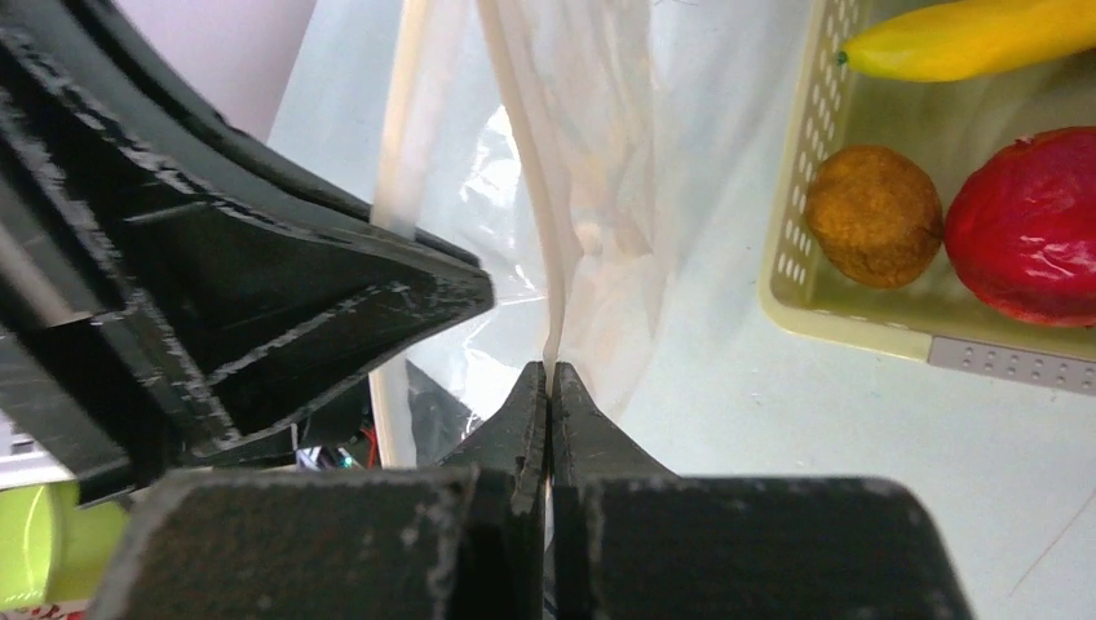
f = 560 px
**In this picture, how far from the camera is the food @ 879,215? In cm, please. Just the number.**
22.8

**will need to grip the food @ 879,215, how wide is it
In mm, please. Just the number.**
61

